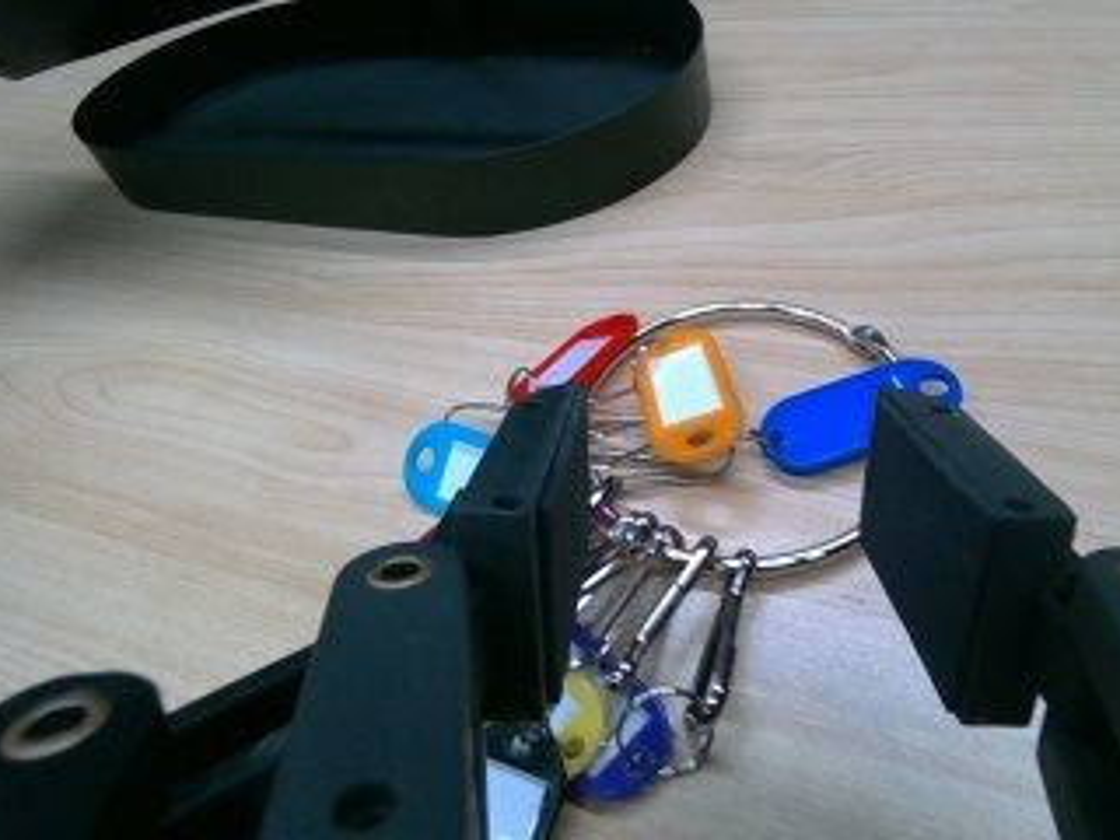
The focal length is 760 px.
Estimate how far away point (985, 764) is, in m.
0.130
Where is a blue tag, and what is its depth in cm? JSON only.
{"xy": [442, 453], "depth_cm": 18.6}
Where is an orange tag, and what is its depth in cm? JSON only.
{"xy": [680, 376], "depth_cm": 18.3}
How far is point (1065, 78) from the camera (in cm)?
28.3
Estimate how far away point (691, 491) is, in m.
0.179
